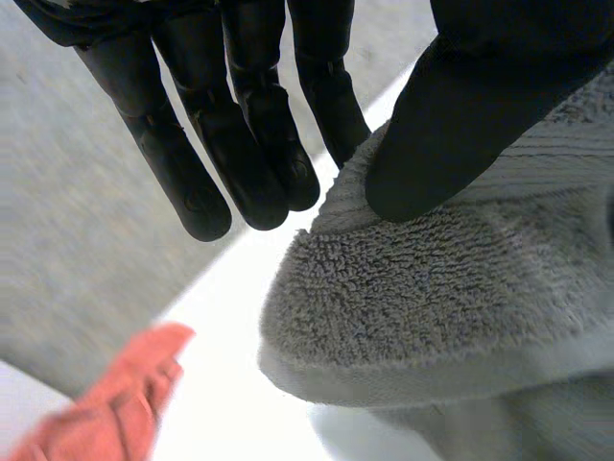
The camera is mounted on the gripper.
Question: Estimate the camera's range to the spot at pixel (259, 419). Use mm. Leave out the unit.
Answer: 301

Question: Estimate the camera's range to the spot at pixel (303, 139). Use mm. Leave out the unit.
Answer: 684

Question: Estimate the camera's range to the spot at pixel (68, 51). Use mm. Leave out the unit.
Answer: 518

Question: Estimate the camera's range to the spot at pixel (146, 370). Use mm. Leave out the unit.
Answer: 460

Question: Estimate the camera's range to the spot at pixel (375, 70). Use mm. Leave out the unit.
Answer: 709

Question: Estimate the camera's range to the spot at pixel (400, 36). Use mm. Leave out the unit.
Answer: 715

Question: Along the viewing direction, how far away is the spot at pixel (38, 47), in mm? Leave out the unit.
Answer: 504

